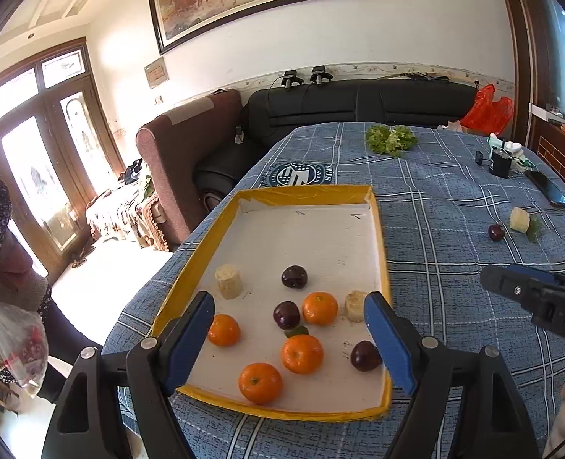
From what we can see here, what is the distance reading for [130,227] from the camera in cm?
162.9

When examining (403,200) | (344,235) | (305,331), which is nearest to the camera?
(305,331)

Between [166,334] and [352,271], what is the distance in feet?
0.76

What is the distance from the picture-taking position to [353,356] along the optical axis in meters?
0.17

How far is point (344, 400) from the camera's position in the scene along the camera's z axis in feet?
0.51

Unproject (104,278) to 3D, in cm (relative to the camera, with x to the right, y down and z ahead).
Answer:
(-149.8, 40.3, 152.3)

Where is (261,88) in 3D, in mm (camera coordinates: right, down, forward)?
(-175, -1144, 1656)

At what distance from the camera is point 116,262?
164.2 cm

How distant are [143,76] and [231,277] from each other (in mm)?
2716

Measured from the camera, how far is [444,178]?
1.194 ft

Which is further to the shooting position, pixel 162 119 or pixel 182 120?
pixel 182 120

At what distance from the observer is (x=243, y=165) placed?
55.42 inches

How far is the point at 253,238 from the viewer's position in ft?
1.14

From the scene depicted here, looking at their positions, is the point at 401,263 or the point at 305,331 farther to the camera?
the point at 401,263

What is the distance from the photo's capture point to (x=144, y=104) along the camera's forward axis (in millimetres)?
2033

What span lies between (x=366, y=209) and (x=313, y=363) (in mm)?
257

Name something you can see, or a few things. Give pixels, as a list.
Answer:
- black cup (500,164)
- person (0,241)
- plastic bag (18,341)
- red bag (489,110)
- phone (551,192)

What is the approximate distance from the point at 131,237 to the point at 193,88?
145.8 centimetres
